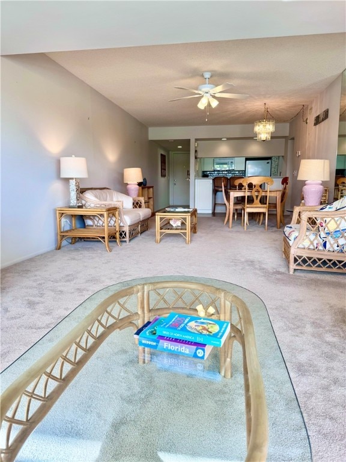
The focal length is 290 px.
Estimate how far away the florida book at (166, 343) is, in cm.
112.4
